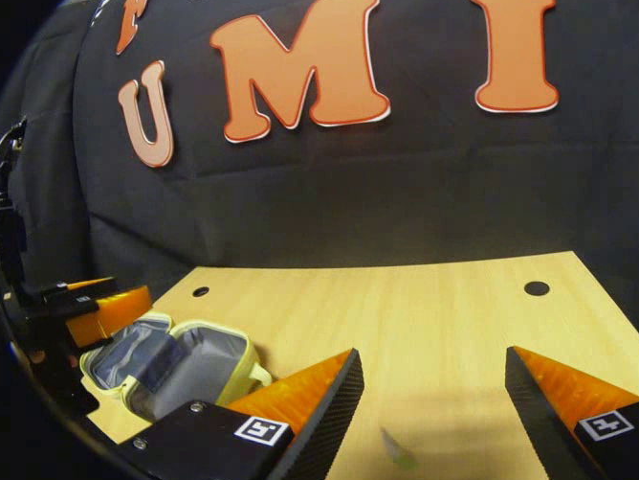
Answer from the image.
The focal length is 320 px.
- Could you estimate how far the spot at pixel (550, 39) is from the camera? A rough figure will do. Reply in plain English.
- Depth: 33 cm.
- Depth estimate for the spot at pixel (400, 419), please. A rough figure will do. Reply in plain English.
- The depth is 35 cm.
- Find the real distance, not the image one, between the spot at pixel (178, 203) and the spot at pixel (550, 39). A rough figure will do. Reply in plain English.
- Approximately 94 cm.
- Compute the depth of the spot at pixel (478, 379) in camera coordinates. A rough figure will do. Reply in plain English.
- Approximately 36 cm.
- distance camera the spot at pixel (335, 113)
A rough figure will do. Reply in plain English.
- 53 cm or so.
